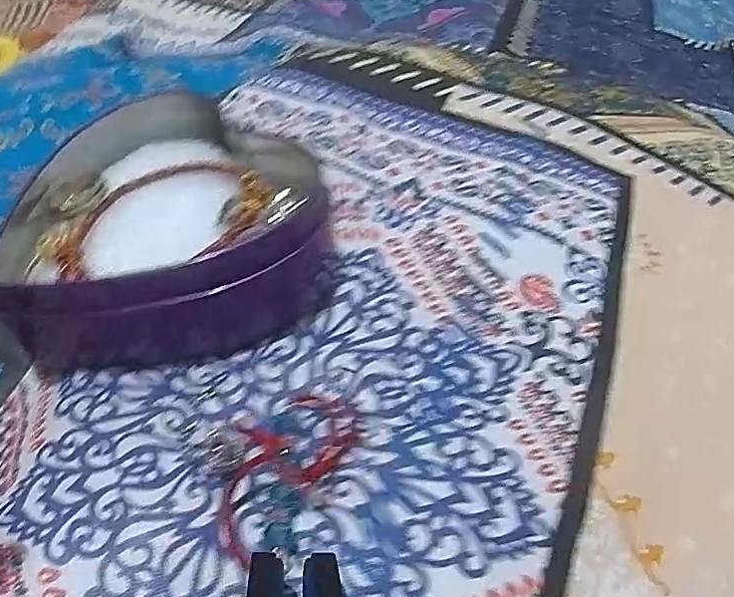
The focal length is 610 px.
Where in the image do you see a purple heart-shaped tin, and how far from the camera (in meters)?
[161,304], 0.148 meters

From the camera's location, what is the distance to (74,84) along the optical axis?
0.284m

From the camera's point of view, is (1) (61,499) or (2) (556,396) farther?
(2) (556,396)

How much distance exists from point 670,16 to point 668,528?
568 mm

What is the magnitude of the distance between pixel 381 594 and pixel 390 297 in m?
0.089

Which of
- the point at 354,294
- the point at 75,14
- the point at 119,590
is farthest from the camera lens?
the point at 75,14

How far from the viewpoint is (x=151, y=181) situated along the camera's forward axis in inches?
7.50

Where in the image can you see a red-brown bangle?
(156, 187)

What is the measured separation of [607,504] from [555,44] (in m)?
0.415

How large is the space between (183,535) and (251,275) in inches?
2.58

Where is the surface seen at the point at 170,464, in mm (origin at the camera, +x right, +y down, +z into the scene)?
(-47, 39, 138)

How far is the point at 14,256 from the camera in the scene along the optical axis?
16.1cm

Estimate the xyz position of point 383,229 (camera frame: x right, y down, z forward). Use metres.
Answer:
(0.006, -0.023, 0.205)

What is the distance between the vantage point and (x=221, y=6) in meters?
0.482

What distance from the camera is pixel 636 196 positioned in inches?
9.24

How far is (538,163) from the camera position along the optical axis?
238 millimetres

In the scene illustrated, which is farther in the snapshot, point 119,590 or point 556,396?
point 556,396

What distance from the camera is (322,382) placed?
15.9cm

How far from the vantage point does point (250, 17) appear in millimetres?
471
